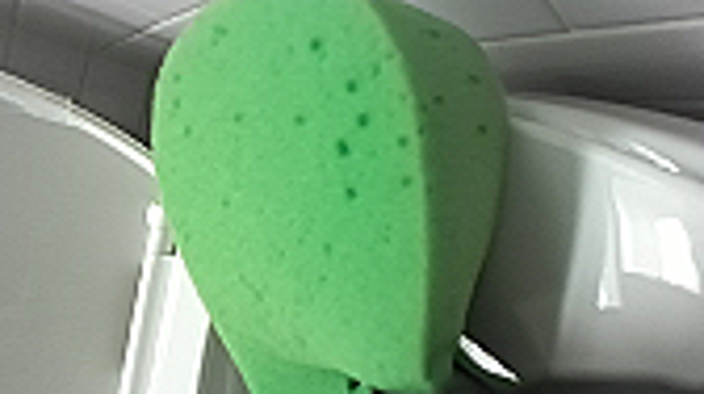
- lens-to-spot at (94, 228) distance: 13 inches.
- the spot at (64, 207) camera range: 12 inches.
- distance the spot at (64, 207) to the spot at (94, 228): 1 inch.
